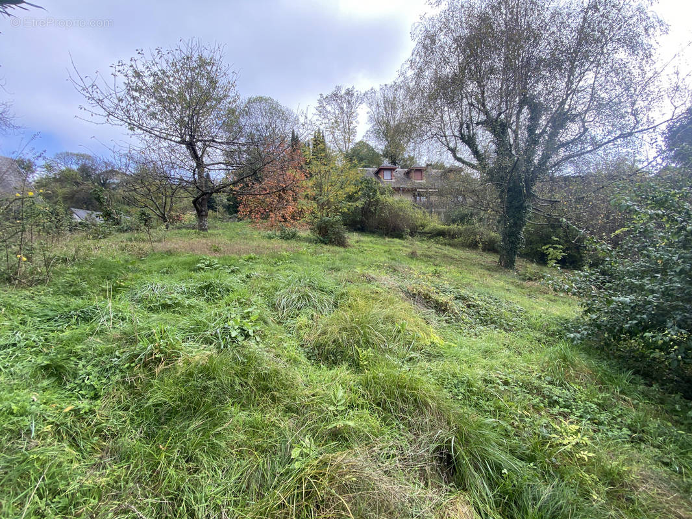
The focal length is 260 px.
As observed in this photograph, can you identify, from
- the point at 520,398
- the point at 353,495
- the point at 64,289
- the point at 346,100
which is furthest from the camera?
the point at 346,100

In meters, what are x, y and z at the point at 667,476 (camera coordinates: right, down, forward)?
(2.17, 1.47, 1.78)

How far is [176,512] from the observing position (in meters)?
1.43

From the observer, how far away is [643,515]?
61.0 inches

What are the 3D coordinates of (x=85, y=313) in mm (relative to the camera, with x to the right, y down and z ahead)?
(-2852, 586, 2877)

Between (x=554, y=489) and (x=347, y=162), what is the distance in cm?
1614

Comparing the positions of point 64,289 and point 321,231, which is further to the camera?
point 321,231

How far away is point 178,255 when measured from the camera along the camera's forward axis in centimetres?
579

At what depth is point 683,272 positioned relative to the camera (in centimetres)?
271

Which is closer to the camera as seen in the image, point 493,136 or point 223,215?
point 493,136

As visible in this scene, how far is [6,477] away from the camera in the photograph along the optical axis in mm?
1317

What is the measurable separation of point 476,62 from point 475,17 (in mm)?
1467

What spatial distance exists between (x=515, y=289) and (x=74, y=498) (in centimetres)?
911

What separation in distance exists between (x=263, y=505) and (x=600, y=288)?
5.45 metres

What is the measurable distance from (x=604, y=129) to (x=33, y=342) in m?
14.6

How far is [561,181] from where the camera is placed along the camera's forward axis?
35.1 feet

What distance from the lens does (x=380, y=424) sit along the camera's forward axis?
79.4 inches

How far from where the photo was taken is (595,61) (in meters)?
8.85

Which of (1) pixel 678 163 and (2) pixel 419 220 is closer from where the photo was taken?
(1) pixel 678 163

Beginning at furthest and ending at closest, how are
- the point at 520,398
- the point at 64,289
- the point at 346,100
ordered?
the point at 346,100 > the point at 64,289 > the point at 520,398

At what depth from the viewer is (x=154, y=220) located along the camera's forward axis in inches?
484

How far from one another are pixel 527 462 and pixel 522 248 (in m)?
12.4

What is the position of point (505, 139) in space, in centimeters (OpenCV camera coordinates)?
(644, -486, 1062)
